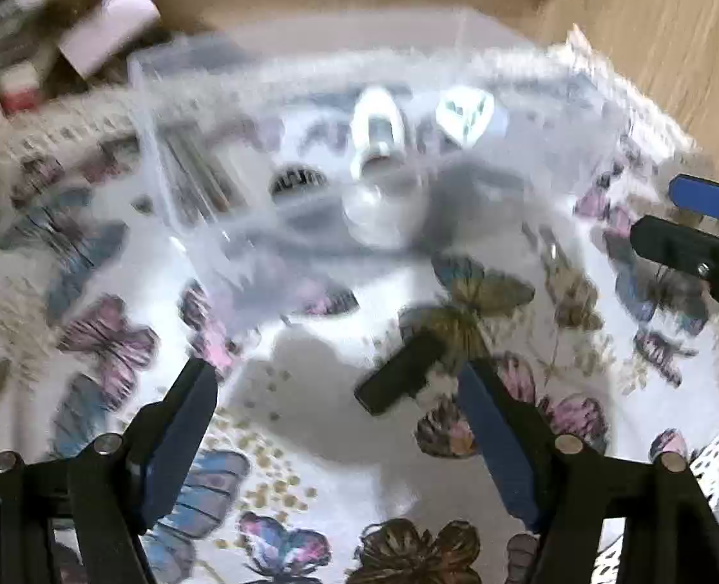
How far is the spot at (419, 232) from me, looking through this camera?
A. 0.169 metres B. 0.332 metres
A.
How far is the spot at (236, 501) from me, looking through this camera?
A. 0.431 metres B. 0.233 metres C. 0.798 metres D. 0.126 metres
D.
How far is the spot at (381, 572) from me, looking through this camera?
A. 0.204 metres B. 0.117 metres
B.
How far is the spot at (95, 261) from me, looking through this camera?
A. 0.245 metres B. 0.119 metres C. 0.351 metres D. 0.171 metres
D.
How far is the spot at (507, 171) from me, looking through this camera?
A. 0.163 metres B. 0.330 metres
A.
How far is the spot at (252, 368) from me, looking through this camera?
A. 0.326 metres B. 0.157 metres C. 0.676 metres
B.
